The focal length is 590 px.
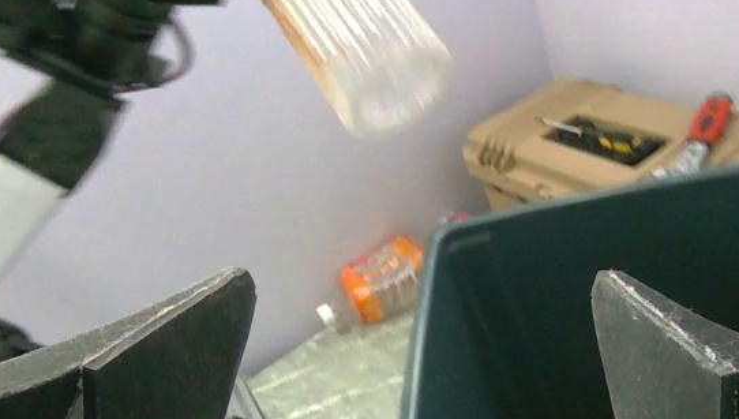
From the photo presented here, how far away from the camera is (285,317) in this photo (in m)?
0.97

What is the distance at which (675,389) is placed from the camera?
0.299ft

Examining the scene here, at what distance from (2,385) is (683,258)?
47.2cm

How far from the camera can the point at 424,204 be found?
102.6cm

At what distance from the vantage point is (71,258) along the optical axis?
0.80 meters

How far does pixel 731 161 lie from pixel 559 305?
0.982 feet

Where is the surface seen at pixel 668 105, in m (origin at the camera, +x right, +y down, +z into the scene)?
(0.402, -0.140, 0.750)

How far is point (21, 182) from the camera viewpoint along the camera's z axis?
0.41 metres

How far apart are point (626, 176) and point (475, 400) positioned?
358 mm

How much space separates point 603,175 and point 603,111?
161 millimetres

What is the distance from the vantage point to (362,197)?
3.164 feet

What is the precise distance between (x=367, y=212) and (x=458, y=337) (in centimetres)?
54.0

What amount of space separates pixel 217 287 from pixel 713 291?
45.5 centimetres

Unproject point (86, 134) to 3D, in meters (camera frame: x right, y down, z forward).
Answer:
(-0.183, -0.049, 0.411)

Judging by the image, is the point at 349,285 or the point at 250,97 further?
the point at 349,285

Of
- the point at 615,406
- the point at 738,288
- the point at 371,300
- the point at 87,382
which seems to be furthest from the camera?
the point at 371,300

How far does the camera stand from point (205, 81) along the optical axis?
31.53 inches

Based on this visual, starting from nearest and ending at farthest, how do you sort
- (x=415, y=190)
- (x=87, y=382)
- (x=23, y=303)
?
(x=87, y=382)
(x=23, y=303)
(x=415, y=190)

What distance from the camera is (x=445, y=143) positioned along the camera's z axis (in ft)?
3.29

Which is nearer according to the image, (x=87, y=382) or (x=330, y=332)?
(x=87, y=382)

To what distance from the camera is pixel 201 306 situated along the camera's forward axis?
126 millimetres

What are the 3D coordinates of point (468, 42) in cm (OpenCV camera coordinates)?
(16.3, -27.3, 95.7)

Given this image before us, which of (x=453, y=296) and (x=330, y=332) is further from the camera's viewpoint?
(x=330, y=332)
